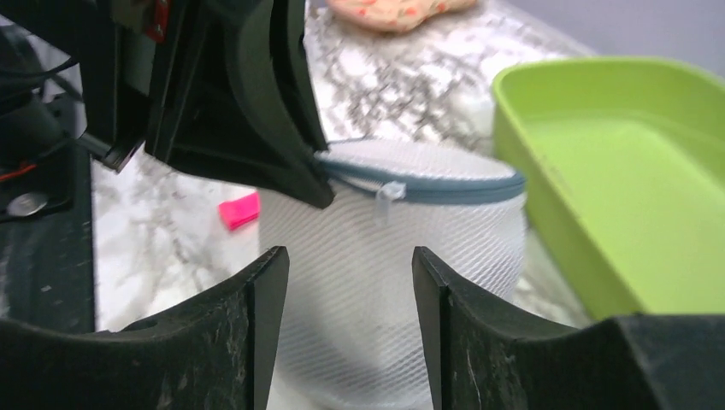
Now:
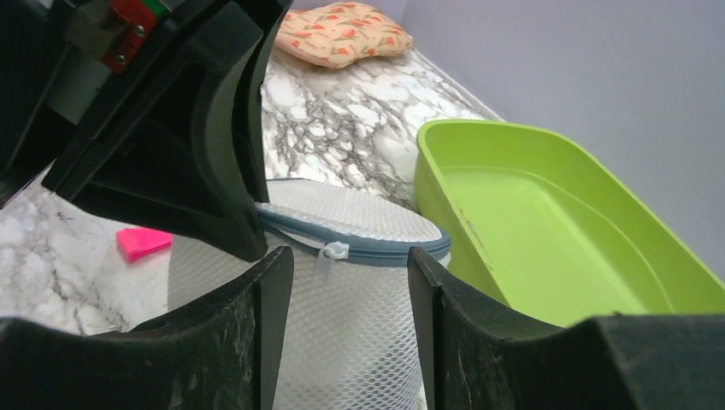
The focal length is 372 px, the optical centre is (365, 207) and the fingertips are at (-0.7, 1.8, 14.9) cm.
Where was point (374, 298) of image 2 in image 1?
[437, 238]
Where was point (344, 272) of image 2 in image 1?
[404, 213]
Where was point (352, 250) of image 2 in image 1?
[409, 190]
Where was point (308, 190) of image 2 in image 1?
[375, 145]
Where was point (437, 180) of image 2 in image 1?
[516, 128]
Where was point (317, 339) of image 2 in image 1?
[386, 280]
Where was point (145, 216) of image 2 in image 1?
[227, 173]
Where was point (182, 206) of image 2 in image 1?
[251, 161]
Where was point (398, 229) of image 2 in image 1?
[460, 168]
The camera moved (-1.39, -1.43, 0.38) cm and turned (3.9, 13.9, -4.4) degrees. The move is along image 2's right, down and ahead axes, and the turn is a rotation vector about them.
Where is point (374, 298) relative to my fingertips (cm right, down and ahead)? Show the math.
Match in image 1: (437, 238)
Lens distortion: small
Without the rotation = (437, 238) rotated by (-3.9, -13.9, 4.4) degrees = (343, 265)
Shift in y = 265 - 298 = -33 px
Pixels from centre = 265 - 207 = 58 px
Depth = (focal length * move down - pixels from centre * move ahead) / shift = (372 * (-1.43) - 58 * 0.38) / (-33) = (-531.96 - 22.04) / (-33) = -554 / (-33) = 16.8 cm
Right of the camera = (x - centre x) * depth / focal length = (374 - 365) * 16.8 / 372 = 0.4 cm
Down from the camera = (y - centre y) * depth / focal length = (298 - 207) * 16.8 / 372 = 4.1 cm
From the fingertips = (right, down, depth) - fingertips = (0.4, 4.1, 16.8) - (-0.7, 1.8, 14.9) = (1.1, 2.3, 1.9) cm
Between the fingers? no
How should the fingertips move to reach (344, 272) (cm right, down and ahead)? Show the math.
Match in image 1: (404, 213)
Lens distortion: small
Without the rotation = (404, 213) rotated by (-3.9, -13.9, 4.4) degrees = (312, 238)
Shift in y = 238 - 272 = -34 px
Pixels from centre = 238 - 207 = 31 px
Depth = (focal length * move down - pixels from centre * move ahead) / shift = (372 * (-1.43) - 31 * 0.38) / (-34) = (-531.96 - 11.78) / (-34) = -543.74 / (-34) = 16.0 cm
Right of the camera = (x - centre x) * depth / focal length = (344 - 365) * 16.0 / 372 = -0.9 cm
Down from the camera = (y - centre y) * depth / focal length = (272 - 207) * 16.0 / 372 = 2.8 cm
From the fingertips = (right, down, depth) - fingertips = (-0.9, 2.8, 16.0) - (-0.7, 1.8, 14.9) = (-0.2, 1.0, 1.1) cm
Between the fingers? maybe
